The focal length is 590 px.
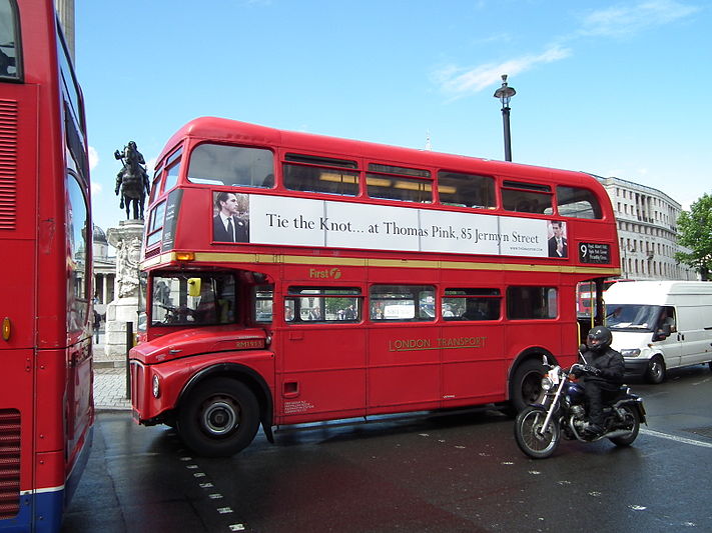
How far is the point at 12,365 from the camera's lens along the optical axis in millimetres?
3696

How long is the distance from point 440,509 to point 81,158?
4.55 metres

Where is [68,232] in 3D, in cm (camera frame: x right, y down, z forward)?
(-199, -24, 404)

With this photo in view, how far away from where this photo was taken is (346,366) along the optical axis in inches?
328

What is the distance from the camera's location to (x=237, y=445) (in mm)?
7456

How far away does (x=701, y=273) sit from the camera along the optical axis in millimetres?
54380

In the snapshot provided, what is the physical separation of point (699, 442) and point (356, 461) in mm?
4854

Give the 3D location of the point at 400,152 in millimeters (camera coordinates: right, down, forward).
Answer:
(673, -1746, 9023)

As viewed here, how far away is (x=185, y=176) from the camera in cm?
738

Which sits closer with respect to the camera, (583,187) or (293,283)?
(293,283)

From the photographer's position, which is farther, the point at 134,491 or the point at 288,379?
the point at 288,379

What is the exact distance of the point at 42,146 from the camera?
3870 mm

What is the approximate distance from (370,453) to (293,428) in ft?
6.82

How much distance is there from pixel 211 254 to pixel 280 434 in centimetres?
321

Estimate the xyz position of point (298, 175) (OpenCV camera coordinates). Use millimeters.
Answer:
(-790, -1260, 8127)

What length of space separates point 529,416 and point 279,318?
135 inches

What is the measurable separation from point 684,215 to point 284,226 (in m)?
55.1

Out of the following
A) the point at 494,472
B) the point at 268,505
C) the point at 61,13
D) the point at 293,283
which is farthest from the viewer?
the point at 61,13

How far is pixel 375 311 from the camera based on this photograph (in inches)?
342

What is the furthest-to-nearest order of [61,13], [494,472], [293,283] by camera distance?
[61,13] > [293,283] > [494,472]

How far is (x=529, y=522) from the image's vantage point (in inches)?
203

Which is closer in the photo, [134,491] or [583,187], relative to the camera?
[134,491]

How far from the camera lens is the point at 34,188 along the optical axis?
3.82 m
